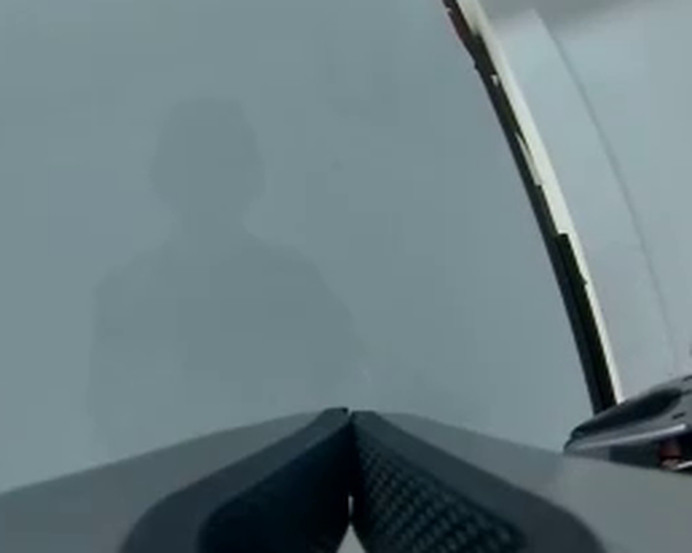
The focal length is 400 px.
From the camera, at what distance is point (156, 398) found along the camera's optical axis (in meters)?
0.234

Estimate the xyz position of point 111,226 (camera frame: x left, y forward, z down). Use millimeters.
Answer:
(152, 238, -29)

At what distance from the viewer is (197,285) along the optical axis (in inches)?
10.20

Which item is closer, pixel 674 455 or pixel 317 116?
pixel 674 455

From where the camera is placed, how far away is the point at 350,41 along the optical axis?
374mm

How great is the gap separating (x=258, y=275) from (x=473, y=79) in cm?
38.4

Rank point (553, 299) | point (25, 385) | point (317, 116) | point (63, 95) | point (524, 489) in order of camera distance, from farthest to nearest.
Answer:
point (553, 299) → point (317, 116) → point (63, 95) → point (25, 385) → point (524, 489)

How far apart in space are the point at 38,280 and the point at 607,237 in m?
0.803

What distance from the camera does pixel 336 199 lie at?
325mm

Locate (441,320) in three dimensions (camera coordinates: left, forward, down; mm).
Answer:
(-83, 350, 40)

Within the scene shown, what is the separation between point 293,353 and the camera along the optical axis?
0.282m

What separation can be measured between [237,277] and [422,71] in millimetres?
321

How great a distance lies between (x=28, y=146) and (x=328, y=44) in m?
0.283

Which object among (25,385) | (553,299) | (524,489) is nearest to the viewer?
(524,489)

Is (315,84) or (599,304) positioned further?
(599,304)

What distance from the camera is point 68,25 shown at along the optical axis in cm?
23.9

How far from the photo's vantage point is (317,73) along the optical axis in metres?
0.345

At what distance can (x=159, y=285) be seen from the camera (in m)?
0.247

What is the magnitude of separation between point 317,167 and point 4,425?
0.281m

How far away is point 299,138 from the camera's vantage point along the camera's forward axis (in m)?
0.320

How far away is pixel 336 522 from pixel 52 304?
208 millimetres

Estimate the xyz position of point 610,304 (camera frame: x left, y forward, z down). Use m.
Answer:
(-0.477, 0.662, 0.063)

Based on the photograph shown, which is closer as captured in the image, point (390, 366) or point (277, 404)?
point (277, 404)
